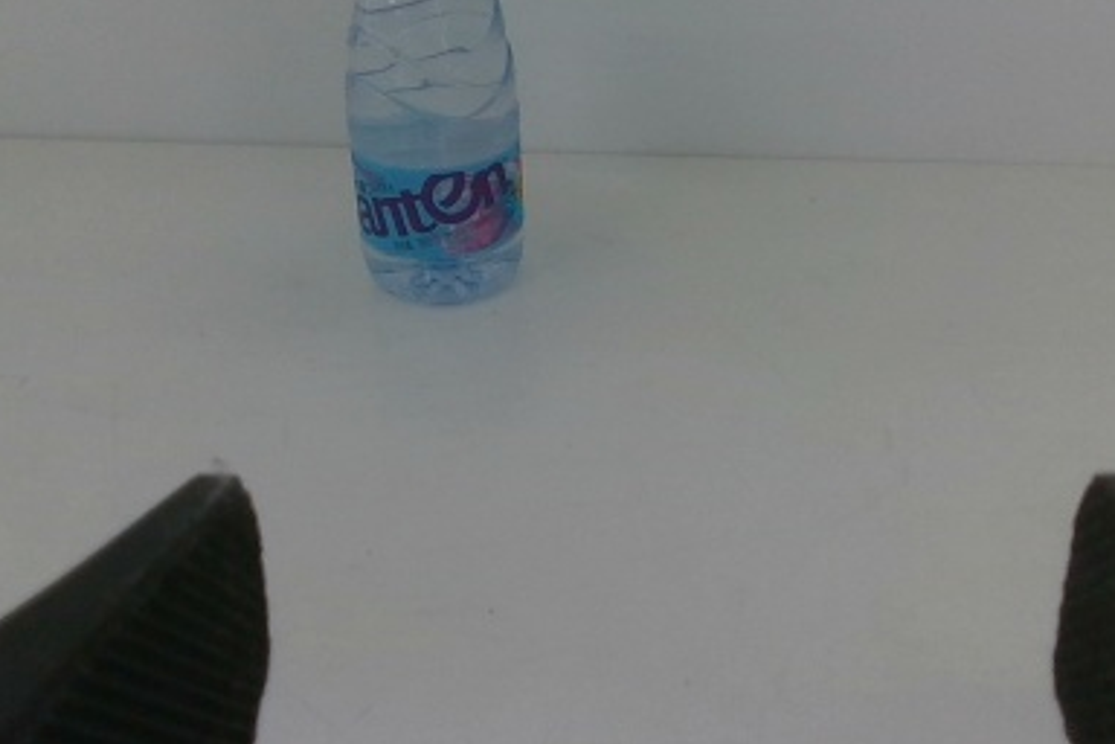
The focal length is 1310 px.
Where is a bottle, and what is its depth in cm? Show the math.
Location: (431, 91)
Edge pixels: (345, 88), (513, 73)
Apparent span = √((513 - 345)² + (88 - 73)²) = 169 px
True span ≈ 6.3 cm
Depth = focal length × true span / apparent span = 1310 × 6.3 / 169 = 48.8 cm
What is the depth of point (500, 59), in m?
0.496
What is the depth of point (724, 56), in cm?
62.4
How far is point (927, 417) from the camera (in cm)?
44.9
